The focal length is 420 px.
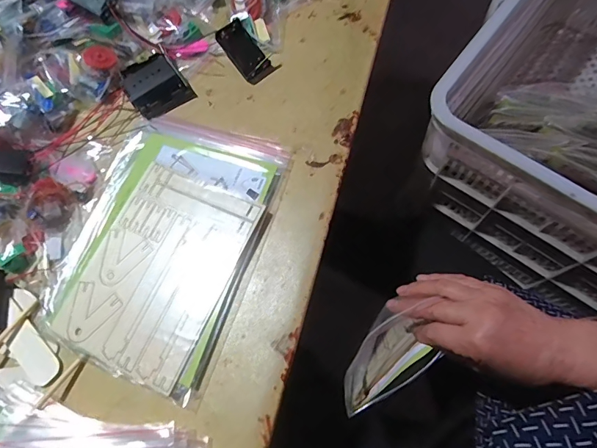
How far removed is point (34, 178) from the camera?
15.77 inches

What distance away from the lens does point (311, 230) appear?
0.386 meters

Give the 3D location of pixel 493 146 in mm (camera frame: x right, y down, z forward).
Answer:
(228, -91, 500)

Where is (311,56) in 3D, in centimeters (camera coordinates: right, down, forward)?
(1.3, -17.7, 44.6)

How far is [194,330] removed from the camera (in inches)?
13.97

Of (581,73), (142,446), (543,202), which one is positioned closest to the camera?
(142,446)

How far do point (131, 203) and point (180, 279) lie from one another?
0.093 metres

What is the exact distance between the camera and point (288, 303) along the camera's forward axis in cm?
36.3

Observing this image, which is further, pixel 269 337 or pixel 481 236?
pixel 481 236

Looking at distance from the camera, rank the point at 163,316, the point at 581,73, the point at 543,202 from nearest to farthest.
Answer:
the point at 163,316 → the point at 543,202 → the point at 581,73

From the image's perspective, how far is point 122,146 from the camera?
435 mm

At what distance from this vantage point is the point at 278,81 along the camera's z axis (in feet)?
1.457

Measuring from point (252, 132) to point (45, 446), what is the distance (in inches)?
12.71

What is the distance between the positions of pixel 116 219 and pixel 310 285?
0.639 ft

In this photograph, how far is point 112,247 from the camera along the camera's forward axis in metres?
0.386

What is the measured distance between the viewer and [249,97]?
1.463 ft

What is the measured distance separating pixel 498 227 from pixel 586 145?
16.0cm

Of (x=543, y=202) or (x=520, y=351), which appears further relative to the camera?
(x=543, y=202)

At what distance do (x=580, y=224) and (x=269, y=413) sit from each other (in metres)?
0.427

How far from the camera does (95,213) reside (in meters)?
0.410

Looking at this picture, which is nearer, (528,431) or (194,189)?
(528,431)

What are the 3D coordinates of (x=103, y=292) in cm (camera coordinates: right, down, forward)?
(-17.5, 6.1, 37.1)

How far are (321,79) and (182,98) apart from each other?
14.9 cm
